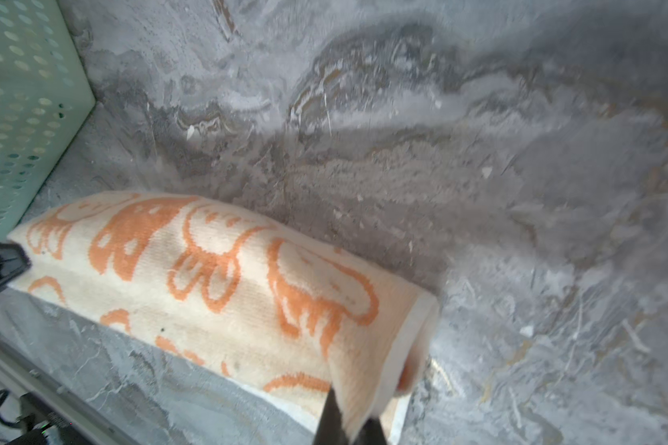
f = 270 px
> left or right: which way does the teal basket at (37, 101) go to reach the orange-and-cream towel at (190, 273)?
right
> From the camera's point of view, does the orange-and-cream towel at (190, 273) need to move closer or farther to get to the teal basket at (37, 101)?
farther
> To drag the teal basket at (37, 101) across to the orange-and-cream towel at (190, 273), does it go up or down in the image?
down
